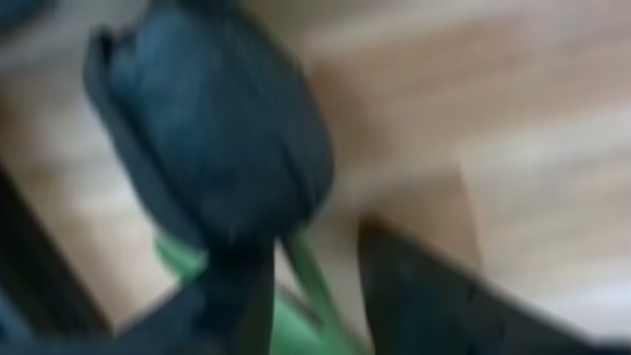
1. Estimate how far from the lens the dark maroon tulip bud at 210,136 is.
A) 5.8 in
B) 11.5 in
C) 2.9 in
C
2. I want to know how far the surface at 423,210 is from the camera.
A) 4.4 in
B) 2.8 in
A
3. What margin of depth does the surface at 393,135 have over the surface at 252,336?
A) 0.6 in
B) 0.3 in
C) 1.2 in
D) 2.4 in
C
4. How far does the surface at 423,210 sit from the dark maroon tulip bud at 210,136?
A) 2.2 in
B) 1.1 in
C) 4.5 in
A
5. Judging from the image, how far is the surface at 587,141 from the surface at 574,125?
0.2 in
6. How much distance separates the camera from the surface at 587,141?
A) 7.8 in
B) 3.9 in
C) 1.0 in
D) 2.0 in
B
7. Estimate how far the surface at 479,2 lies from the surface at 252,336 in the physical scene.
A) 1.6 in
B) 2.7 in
B
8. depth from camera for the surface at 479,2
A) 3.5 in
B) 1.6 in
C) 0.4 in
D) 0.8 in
A
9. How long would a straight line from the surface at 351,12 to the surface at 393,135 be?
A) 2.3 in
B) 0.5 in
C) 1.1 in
C
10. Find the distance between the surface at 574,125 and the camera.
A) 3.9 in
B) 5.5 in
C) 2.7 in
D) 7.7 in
A
